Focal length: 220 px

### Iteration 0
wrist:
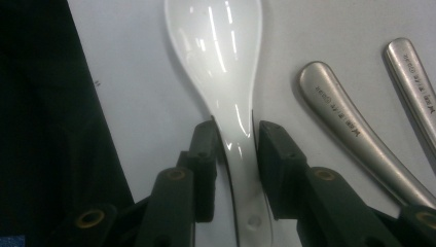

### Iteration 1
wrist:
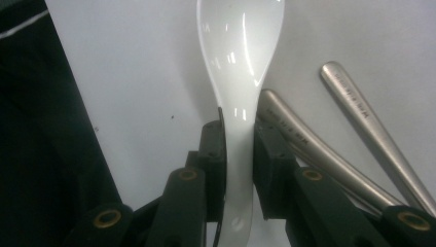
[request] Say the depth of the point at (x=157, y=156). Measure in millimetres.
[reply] 139
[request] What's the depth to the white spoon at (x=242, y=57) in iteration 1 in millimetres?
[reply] 83
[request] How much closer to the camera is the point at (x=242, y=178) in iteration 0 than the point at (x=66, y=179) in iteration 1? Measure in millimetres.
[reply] 62
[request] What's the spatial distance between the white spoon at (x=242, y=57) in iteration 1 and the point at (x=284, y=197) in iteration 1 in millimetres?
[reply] 51
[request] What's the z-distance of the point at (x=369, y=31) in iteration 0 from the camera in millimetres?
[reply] 110
